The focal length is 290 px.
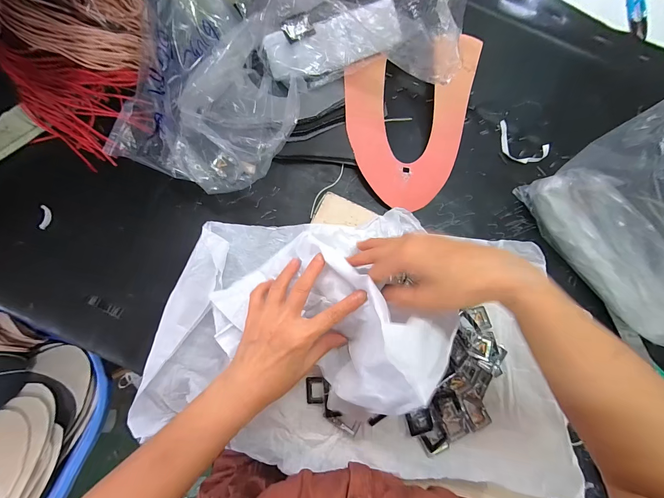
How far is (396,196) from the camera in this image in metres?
0.420

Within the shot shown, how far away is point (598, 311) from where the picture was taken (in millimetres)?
423

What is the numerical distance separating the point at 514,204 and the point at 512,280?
28.2 centimetres

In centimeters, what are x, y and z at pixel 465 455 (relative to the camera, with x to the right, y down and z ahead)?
(15.4, 23.8, 33.3)

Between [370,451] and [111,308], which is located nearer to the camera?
[370,451]

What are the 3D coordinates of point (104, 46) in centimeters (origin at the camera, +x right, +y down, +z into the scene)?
(-28.9, -25.7, 37.2)

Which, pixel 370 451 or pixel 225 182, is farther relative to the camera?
pixel 225 182

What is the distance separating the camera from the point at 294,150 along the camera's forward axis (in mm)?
409

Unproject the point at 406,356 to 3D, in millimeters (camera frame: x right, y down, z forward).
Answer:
(62, 89, 240)

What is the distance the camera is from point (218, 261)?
35.6 cm

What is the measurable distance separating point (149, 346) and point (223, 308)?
0.353 ft

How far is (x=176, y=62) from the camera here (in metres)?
0.347

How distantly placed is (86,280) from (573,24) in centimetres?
76.2

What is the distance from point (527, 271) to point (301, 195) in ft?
0.949

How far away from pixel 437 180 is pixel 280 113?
0.800 feet

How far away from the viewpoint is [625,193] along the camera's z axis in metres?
0.352

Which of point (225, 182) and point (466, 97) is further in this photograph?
point (466, 97)

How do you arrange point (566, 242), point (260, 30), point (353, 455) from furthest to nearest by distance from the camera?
point (566, 242), point (260, 30), point (353, 455)

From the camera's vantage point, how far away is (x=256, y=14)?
346 millimetres

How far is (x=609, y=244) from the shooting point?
37.8 centimetres

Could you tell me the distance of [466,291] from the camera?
23.4 centimetres

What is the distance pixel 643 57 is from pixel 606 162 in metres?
0.240

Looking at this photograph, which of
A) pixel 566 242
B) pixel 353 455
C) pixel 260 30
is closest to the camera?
pixel 353 455
